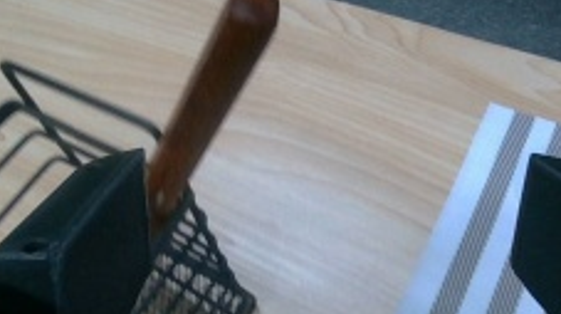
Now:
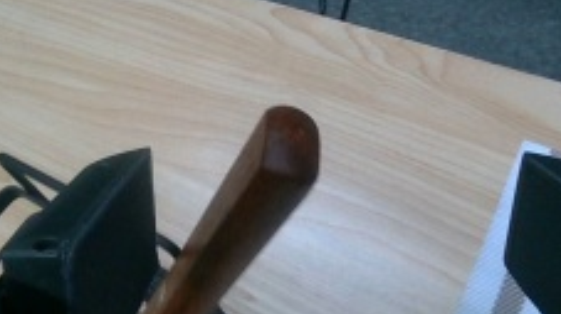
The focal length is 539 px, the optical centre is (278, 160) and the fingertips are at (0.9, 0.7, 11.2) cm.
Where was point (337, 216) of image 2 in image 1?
[314, 170]
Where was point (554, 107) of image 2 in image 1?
[519, 74]
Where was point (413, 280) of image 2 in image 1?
[384, 226]
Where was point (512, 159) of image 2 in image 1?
[478, 120]
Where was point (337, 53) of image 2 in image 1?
[318, 25]
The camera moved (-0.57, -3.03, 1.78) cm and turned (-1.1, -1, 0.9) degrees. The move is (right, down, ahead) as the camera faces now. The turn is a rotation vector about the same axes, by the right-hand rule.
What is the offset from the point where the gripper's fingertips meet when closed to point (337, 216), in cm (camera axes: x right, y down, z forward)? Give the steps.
Match in image 1: (314, 170)
Lens distortion: small
Corrected for the turn = (314, 170) rotated by (1.1, 1, -0.9) degrees = (324, 159)
Disparity in y = 159 - 216 = -57 px
Pixels from centre = 159 - 160 = -1 px
Depth = (focal length * move down - pixels from centre * move ahead) / disparity = (539 * (-3.03) - (-1) * 1.78) / (-57) = (-1633.17 - (-1.78)) / (-57) = -1631.39 / (-57) = 28.6 cm
Right of the camera = (x - centre x) * depth / focal length = (337 - 278) * 28.6 / 539 = 3.1 cm
Down from the camera = (y - centre y) * depth / focal length = (216 - 160) * 28.6 / 539 = 3.0 cm
Offset = (right, down, depth) - fingertips = (3.1, 3.0, 28.6) - (0.9, 0.7, 11.2) = (2.2, 2.3, 17.4) cm
Between the fingers? no
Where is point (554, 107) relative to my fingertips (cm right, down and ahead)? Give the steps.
Match in image 1: (519, 74)
Lens distortion: small
Corrected for the turn = (519, 74) rotated by (1.1, 1, -0.9) degrees = (530, 59)
Disparity in y = 59 - 107 = -48 px
Pixels from centre = 59 - 160 = -101 px
Depth = (focal length * move down - pixels from centre * move ahead) / disparity = (539 * (-3.03) - (-101) * 1.78) / (-48) = (-1633.17 - (-179.78)) / (-48) = -1453.39 / (-48) = 30.3 cm
Right of the camera = (x - centre x) * depth / focal length = (554 - 278) * 30.3 / 539 = 15.5 cm
Down from the camera = (y - centre y) * depth / focal length = (107 - 160) * 30.3 / 539 = -3.0 cm
Offset = (right, down, depth) - fingertips = (15.5, -3.0, 30.3) - (0.9, 0.7, 11.2) = (14.6, -3.7, 19.1) cm
Between the fingers? no
